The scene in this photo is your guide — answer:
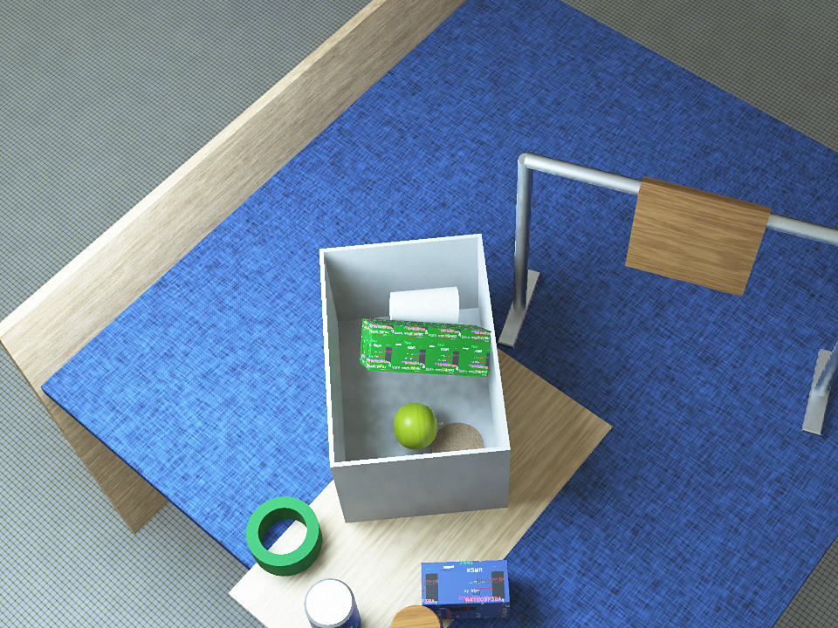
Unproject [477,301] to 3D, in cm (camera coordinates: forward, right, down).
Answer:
(209.4, 10.1, -2.2)

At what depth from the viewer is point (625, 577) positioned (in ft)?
6.088

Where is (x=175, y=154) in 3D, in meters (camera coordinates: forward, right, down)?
(3.213, -0.647, -0.424)

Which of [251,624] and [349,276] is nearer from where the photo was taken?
[349,276]

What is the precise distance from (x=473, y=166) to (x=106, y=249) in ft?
2.296

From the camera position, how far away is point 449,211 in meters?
2.228

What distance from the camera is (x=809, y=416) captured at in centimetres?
196.7

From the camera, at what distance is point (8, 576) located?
262.8 cm

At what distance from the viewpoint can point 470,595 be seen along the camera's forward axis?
5.824 feet

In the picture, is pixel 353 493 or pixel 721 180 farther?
pixel 721 180

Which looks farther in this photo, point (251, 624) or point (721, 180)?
point (251, 624)

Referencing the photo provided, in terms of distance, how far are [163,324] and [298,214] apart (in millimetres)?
324

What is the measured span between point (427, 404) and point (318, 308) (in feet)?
0.902

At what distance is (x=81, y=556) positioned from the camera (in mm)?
2644

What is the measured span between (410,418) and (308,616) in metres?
0.359

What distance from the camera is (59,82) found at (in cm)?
336.7

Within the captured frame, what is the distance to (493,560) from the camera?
180.2 cm

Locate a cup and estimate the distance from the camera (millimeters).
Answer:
(426,305), 1907 millimeters
